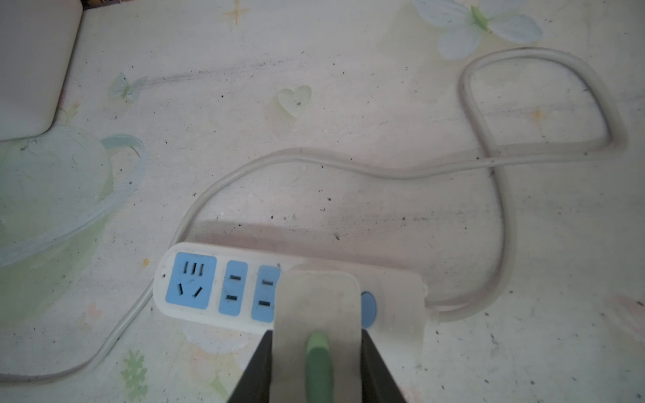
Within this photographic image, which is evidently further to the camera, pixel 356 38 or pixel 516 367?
pixel 356 38

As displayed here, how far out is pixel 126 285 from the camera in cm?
20.2

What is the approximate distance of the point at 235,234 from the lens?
7.91 inches

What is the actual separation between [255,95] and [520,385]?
310 millimetres

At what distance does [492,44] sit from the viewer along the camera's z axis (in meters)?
0.214

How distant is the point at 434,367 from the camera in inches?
6.28

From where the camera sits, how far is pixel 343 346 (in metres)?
0.086

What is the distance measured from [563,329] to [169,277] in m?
0.284

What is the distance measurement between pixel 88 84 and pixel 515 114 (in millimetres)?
453

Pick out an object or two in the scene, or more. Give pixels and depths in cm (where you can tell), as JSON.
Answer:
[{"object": "white charger plug", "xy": [317, 300], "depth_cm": 9.2}, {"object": "white power strip", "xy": [195, 289], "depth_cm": 16.5}, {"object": "green cable", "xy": [318, 362]}]

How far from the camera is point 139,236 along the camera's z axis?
21.2cm

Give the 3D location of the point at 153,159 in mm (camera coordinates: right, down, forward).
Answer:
(-166, -49, 231)

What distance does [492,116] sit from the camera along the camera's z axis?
19.7 centimetres

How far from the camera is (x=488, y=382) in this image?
0.506 feet

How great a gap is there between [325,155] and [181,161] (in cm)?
14.4

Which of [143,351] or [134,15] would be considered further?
[134,15]

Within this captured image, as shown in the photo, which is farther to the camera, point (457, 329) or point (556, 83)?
point (556, 83)

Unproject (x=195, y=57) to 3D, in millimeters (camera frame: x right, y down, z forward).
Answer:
(-137, -163, 257)
